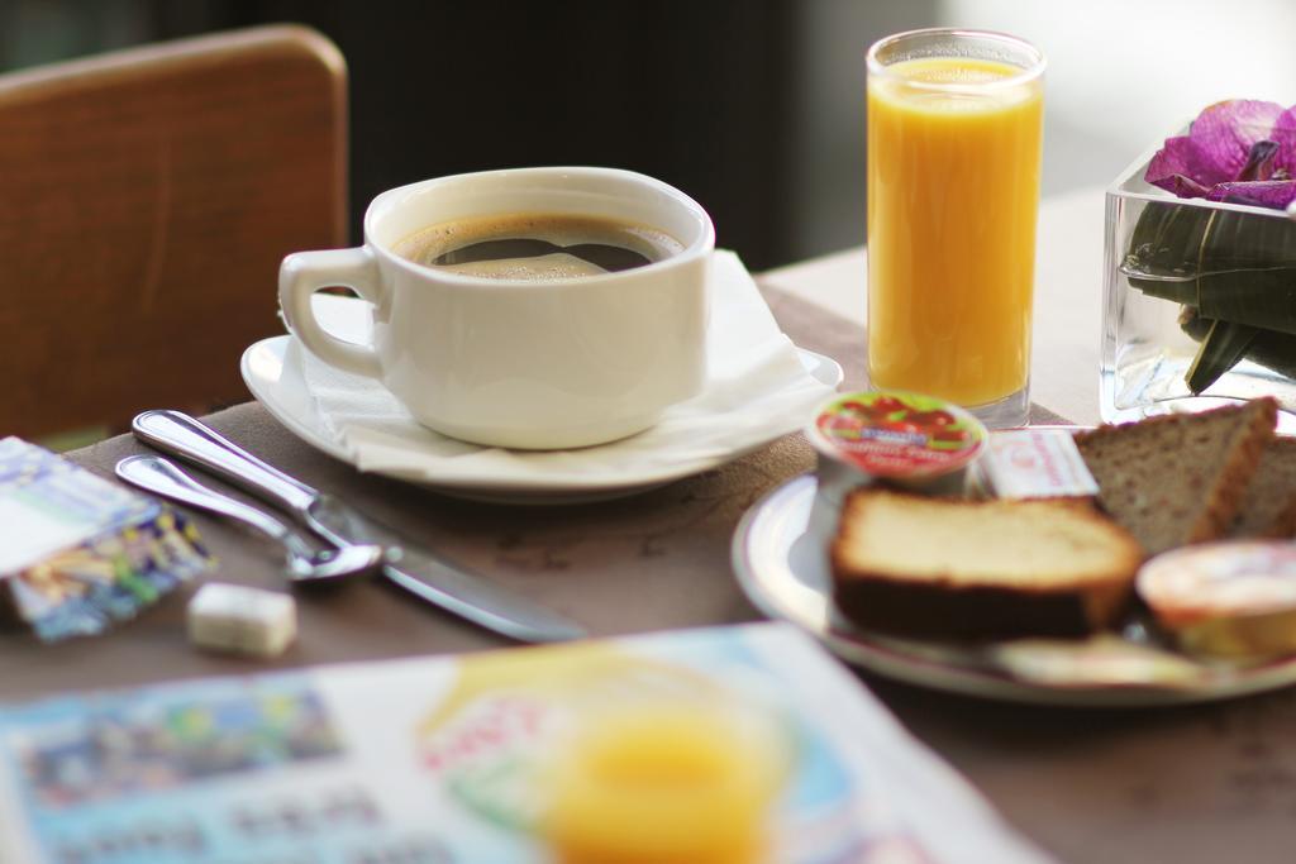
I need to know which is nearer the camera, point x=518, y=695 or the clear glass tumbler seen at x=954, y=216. point x=518, y=695
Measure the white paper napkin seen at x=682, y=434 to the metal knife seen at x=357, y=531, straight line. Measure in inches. around 3.8 inches
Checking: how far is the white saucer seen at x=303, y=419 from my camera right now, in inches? around 26.8 inches
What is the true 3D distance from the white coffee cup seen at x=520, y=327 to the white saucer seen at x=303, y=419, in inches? around 3.0 inches
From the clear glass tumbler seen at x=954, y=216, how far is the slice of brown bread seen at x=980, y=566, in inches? around 5.7 inches
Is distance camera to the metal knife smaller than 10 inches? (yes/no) no
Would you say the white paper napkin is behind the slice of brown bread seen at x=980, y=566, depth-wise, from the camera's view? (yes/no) yes
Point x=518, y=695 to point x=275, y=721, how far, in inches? around 2.1 inches
